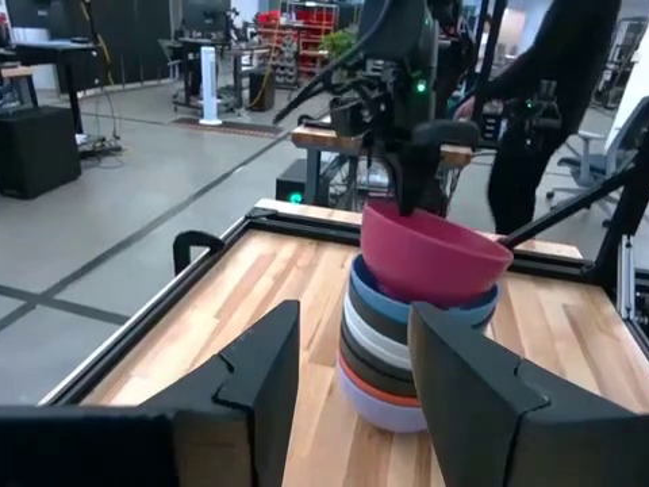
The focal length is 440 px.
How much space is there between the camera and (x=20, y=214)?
301.5cm

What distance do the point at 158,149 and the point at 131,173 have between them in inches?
32.71

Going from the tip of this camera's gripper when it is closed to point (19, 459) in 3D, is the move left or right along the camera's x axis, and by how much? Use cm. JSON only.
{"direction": "left", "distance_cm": 3.4}

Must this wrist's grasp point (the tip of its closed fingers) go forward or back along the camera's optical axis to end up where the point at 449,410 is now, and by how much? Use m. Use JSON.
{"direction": "back", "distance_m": 0.028}

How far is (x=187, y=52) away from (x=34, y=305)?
480.0 centimetres

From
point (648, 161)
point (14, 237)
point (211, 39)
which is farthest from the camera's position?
point (211, 39)

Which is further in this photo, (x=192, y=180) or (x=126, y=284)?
(x=192, y=180)

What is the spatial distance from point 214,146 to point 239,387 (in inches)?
200.00

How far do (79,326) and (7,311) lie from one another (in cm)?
38.2

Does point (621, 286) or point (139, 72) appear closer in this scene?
point (621, 286)

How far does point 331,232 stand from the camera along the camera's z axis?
97.2cm

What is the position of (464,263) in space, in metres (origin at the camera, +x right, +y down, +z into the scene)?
(0.118, 0.017, 0.369)

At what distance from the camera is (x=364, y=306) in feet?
1.372

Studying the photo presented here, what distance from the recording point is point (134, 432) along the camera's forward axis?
3.4cm

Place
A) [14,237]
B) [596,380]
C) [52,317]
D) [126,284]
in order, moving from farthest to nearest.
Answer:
1. [14,237]
2. [126,284]
3. [52,317]
4. [596,380]

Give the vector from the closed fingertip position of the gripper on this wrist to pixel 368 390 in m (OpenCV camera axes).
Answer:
(0.036, 0.131, 0.341)

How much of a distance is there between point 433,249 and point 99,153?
15.066 feet

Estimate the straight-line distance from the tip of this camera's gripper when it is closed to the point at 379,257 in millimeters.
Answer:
296

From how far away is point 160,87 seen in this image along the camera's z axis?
7.120 metres

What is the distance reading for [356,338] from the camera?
1.444 feet

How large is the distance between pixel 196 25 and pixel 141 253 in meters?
4.316

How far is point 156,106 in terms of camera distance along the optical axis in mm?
6356

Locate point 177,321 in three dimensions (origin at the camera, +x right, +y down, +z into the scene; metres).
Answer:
(-0.224, 0.119, 0.666)

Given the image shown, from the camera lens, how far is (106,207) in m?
3.238

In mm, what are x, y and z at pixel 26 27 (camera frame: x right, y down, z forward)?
(-2431, -1758, 3532)

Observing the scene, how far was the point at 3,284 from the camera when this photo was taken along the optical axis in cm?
224.9

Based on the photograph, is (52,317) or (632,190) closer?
(632,190)
